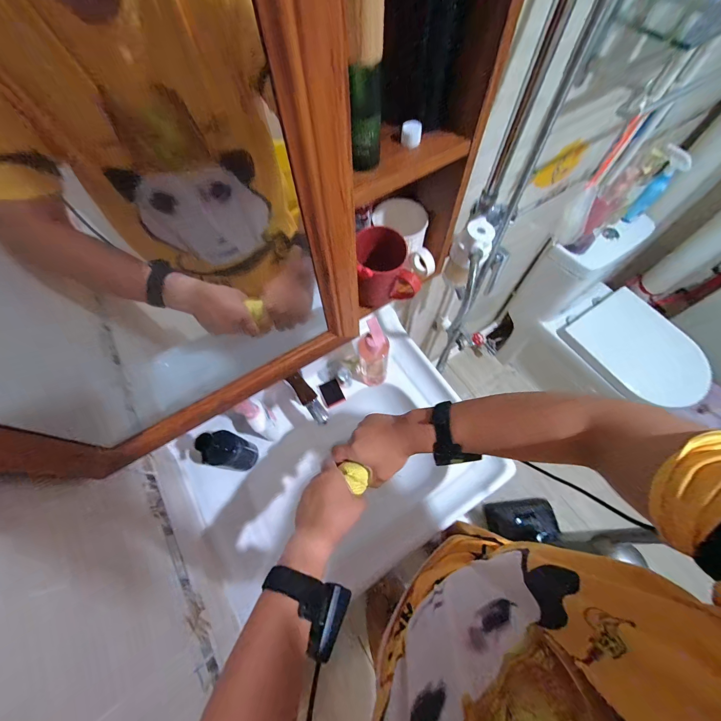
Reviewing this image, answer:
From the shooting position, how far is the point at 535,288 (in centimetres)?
122.9

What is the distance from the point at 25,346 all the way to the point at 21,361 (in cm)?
2.6

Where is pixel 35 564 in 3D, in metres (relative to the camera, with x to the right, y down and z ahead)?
(-0.323, 0.202, 0.304)

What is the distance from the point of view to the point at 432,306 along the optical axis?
100.7cm

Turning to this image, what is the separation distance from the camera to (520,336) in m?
1.46

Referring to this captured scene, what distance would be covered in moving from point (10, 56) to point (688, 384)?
198.8cm

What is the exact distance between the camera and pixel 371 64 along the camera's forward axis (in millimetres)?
246

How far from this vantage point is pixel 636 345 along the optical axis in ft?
4.34

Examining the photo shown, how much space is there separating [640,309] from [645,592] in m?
1.39

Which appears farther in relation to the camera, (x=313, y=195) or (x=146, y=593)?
(x=146, y=593)

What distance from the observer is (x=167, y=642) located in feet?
1.31

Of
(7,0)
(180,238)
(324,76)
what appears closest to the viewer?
(324,76)

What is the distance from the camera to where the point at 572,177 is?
30.62 inches

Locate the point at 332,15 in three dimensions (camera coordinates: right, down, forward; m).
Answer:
(-0.015, -0.190, 0.169)

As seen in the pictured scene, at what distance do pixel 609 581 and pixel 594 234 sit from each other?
103.2cm

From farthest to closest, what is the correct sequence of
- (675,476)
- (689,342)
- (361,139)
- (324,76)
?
1. (689,342)
2. (361,139)
3. (675,476)
4. (324,76)

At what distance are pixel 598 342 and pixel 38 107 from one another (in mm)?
1919

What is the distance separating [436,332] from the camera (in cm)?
112.6

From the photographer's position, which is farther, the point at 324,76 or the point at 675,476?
the point at 675,476

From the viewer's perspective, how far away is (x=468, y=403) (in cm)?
40.4

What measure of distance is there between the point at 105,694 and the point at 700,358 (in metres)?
1.75

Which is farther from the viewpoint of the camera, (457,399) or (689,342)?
(689,342)

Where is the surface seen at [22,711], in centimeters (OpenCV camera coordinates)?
(-26.9, 27.9, 24.3)
